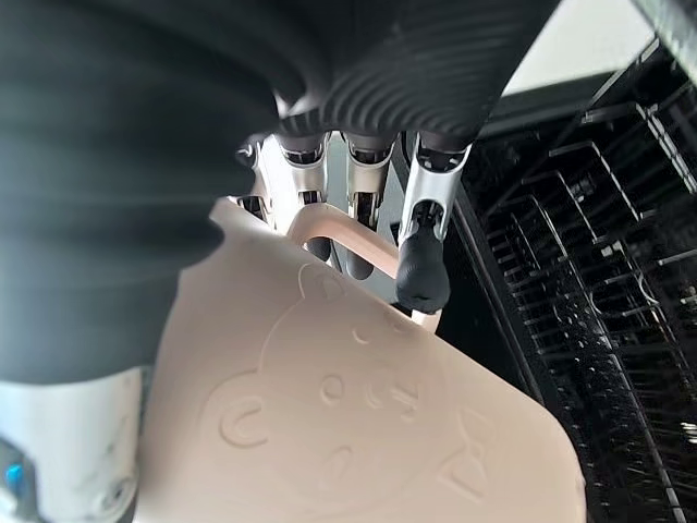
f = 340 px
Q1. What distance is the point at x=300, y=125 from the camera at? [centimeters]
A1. 8.0 cm

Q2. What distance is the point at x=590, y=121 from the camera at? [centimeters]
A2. 33.1 cm

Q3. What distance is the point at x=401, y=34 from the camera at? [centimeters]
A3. 5.5 cm

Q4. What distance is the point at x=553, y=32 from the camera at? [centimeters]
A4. 35.8 cm

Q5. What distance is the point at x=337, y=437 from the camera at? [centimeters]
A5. 7.6 cm

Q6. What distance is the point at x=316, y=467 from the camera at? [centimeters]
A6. 7.3 cm

